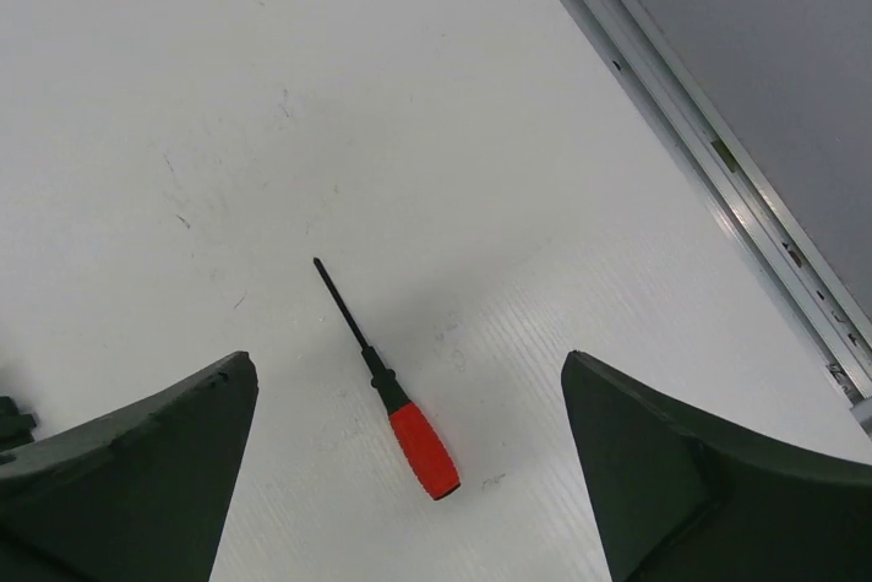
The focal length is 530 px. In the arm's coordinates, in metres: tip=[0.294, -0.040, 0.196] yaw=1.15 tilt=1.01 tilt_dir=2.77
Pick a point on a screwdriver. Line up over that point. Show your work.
Screwdriver: at (423, 447)
Where the gripper would land: (439, 363)
Error right in the picture ≈ -0.009 m
Error up in the picture ≈ -0.048 m
Picture right, in the arm's axes = (cos(yaw), sin(yaw)) = (cos(1.15), sin(1.15)) = (0.408, 0.913)
Picture up, in the arm's axes = (-sin(yaw), cos(yaw)) = (-0.913, 0.408)
Move = error right × picture right + error up × picture up = -0.009 × (0.408, 0.913) + (-0.048) × (-0.913, 0.408) = (0.040, -0.028) m
Target = tip + move = (0.294, -0.040) + (0.040, -0.028) = (0.334, -0.068) m
Length of the move = √(0.040² + (-0.028)²) = 0.049 m
Lined up to begin with (within 0.02 m)? 0.049 ≥ 0.02, so no
